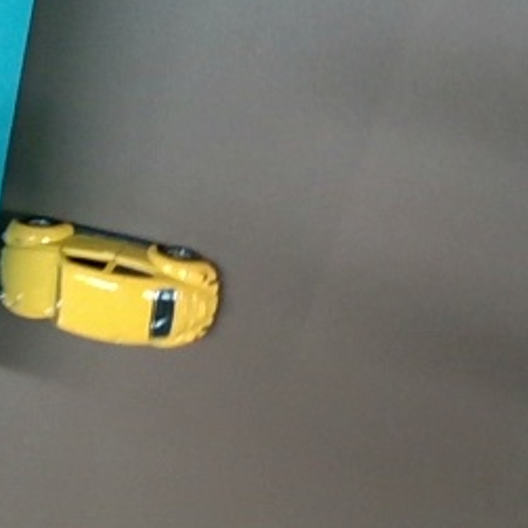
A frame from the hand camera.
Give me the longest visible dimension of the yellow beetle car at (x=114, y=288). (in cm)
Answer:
10.3
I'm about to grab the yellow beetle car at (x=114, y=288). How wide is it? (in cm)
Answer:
5.1
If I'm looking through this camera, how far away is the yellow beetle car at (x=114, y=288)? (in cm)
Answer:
37.0
